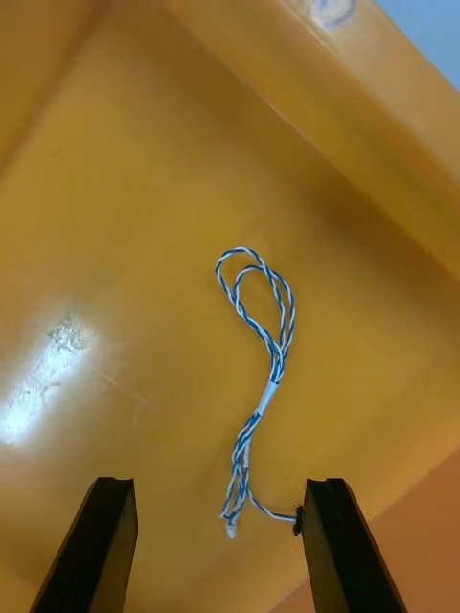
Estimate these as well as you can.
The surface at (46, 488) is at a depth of 21.6cm.
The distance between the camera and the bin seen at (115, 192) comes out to 17.2cm.
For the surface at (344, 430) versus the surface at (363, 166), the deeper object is the surface at (344, 430).
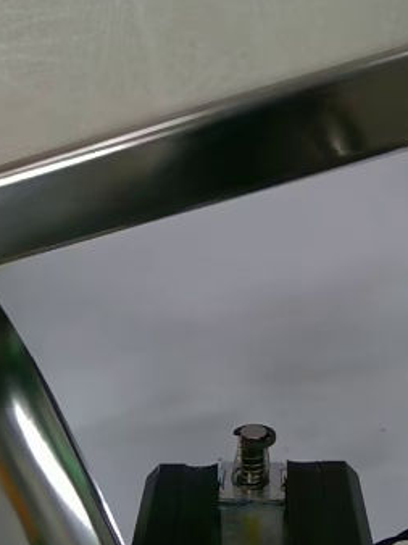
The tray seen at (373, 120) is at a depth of 7.5cm.
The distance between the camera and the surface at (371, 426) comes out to 12.9cm.
